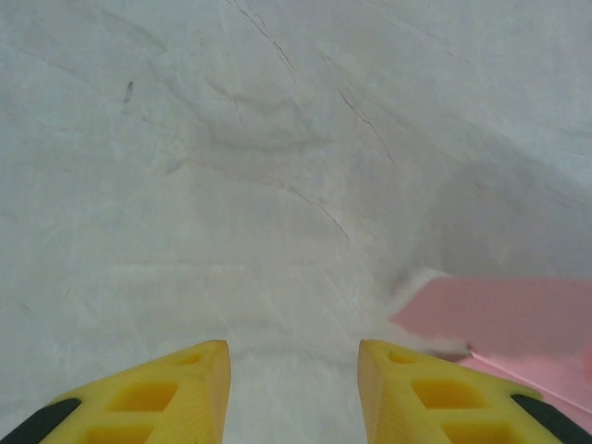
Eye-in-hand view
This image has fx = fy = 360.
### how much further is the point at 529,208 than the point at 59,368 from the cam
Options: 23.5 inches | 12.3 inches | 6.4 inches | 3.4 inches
3.4 inches

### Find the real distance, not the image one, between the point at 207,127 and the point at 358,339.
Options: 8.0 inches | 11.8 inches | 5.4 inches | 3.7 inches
5.4 inches

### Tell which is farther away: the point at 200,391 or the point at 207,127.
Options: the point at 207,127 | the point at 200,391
the point at 207,127

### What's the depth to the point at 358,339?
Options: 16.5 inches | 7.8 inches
7.8 inches

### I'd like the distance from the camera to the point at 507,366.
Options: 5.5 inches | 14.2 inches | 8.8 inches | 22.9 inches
8.8 inches

